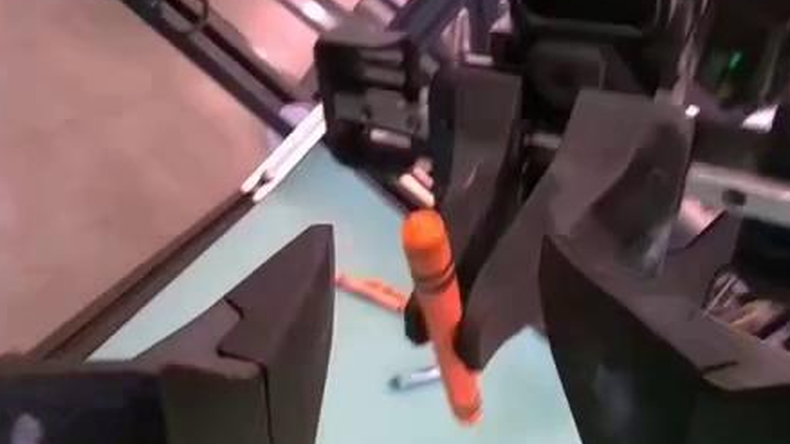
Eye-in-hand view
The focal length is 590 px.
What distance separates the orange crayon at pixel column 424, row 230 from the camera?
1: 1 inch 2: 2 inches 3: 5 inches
3
